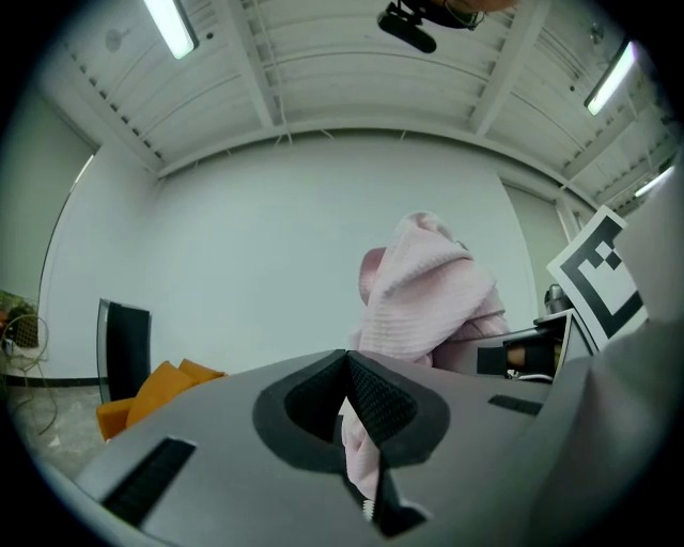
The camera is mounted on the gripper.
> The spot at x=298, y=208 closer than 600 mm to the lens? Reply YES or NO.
NO.
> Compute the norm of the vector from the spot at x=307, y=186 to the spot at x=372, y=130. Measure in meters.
0.93 m.
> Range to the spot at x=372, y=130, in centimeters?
128 cm.
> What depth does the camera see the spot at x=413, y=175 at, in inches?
45 in.
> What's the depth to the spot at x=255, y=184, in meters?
1.18 m.
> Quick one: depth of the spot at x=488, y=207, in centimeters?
106 cm.
